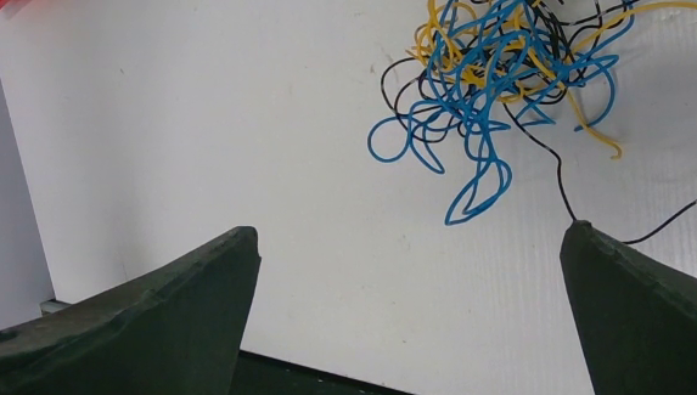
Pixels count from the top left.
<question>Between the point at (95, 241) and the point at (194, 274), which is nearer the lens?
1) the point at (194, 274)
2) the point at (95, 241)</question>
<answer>1) the point at (194, 274)</answer>
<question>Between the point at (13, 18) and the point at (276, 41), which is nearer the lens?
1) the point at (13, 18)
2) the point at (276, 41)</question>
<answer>2) the point at (276, 41)</answer>
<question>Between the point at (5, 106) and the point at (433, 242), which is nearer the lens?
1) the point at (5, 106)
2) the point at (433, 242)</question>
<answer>2) the point at (433, 242)</answer>
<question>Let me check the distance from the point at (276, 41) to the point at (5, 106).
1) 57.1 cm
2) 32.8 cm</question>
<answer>1) 57.1 cm</answer>
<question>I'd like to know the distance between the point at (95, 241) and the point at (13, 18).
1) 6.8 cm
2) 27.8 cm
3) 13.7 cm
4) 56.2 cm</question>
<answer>2) 27.8 cm</answer>
